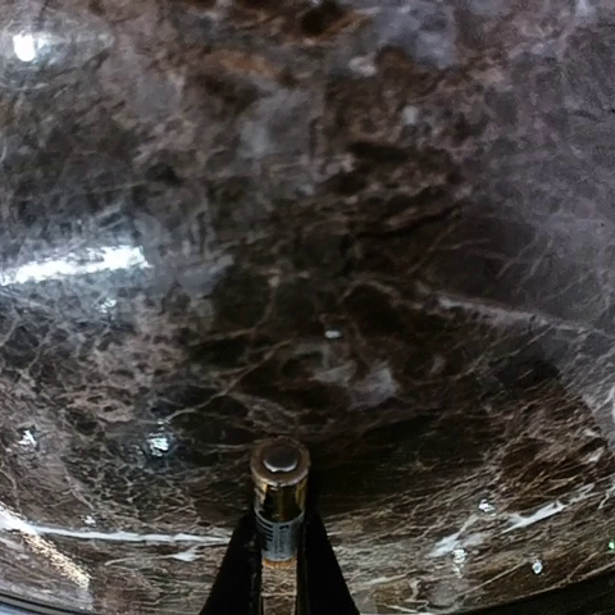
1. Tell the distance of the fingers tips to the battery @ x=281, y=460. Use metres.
About 0.031 m from the battery @ x=281, y=460.
